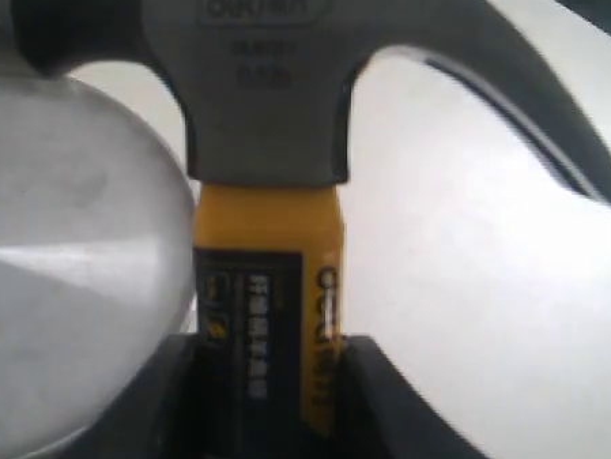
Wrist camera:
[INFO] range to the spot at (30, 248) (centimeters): 36.5
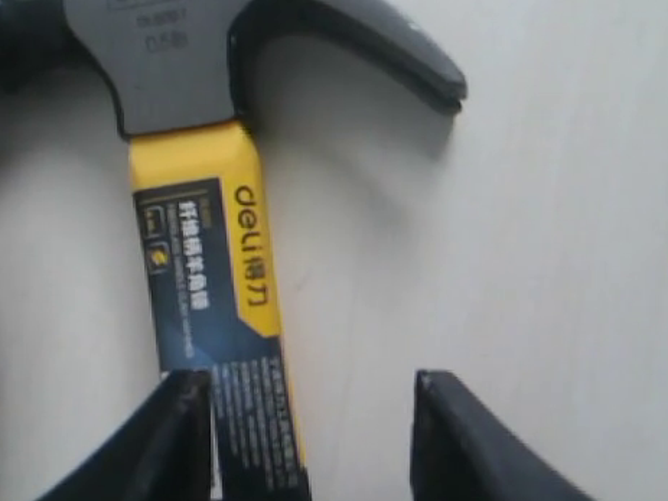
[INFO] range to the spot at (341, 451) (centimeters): 14.3
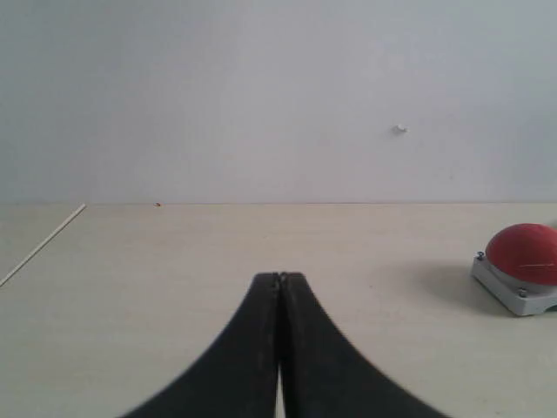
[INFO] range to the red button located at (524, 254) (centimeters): 43.0
